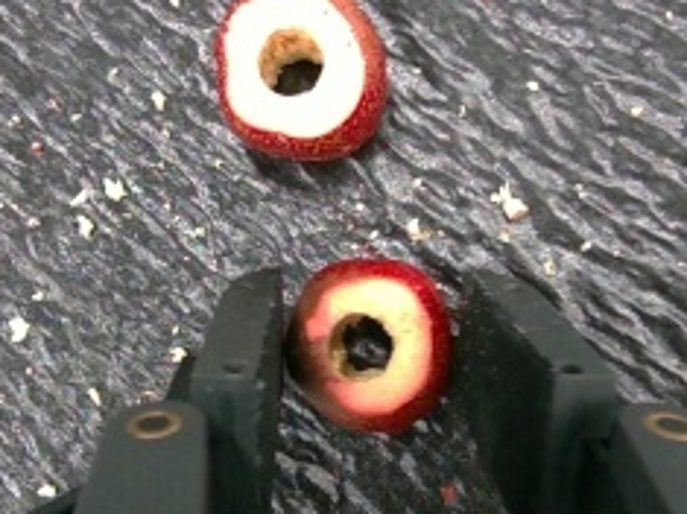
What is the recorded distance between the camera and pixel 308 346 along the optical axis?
8.6 centimetres

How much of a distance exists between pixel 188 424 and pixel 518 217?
0.234 feet

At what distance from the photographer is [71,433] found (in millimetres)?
124

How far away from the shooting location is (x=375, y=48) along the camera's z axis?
0.104m

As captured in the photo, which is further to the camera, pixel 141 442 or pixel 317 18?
pixel 317 18

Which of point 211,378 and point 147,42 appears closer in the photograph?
point 211,378

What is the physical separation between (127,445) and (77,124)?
8.6 cm

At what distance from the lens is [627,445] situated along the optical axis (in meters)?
0.065

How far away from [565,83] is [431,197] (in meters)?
0.030

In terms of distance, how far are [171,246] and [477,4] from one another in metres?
0.073

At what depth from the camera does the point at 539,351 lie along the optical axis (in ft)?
0.243

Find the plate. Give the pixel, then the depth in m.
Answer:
(650,141), 0.108 m

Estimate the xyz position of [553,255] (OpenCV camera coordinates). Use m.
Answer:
(0.036, 0.000, 0.112)

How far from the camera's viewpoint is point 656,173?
108 mm

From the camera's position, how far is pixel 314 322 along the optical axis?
0.085 metres

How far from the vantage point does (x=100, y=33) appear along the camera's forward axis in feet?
0.413

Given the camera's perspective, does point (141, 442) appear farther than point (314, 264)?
No

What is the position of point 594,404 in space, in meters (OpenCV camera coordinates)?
(0.027, 0.016, 0.070)
